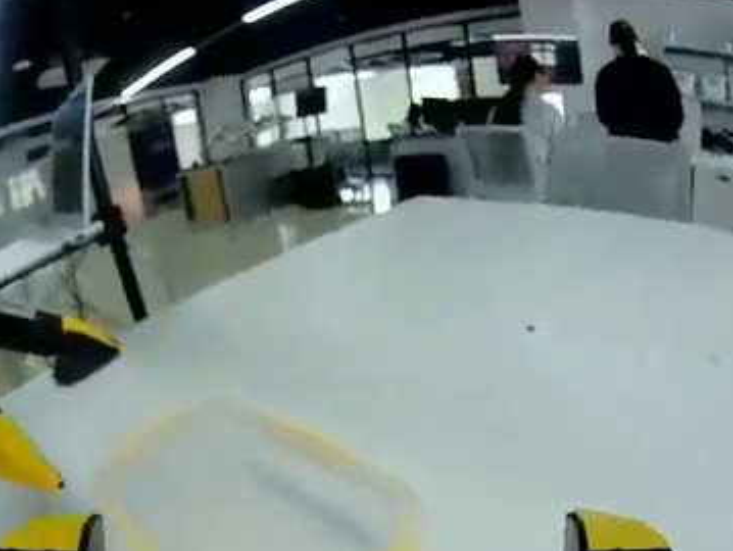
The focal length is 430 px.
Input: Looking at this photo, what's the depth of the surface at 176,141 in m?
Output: roughly 5.02 metres
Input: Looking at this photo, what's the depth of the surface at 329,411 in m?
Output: roughly 0.36 metres
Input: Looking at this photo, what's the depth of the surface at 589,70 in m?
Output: roughly 4.28 metres
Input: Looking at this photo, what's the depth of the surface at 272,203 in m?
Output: roughly 5.03 metres
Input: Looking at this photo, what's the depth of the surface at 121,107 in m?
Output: roughly 4.54 metres
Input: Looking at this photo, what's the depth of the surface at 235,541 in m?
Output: roughly 0.23 metres
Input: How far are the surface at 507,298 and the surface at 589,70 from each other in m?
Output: roughly 5.18 metres
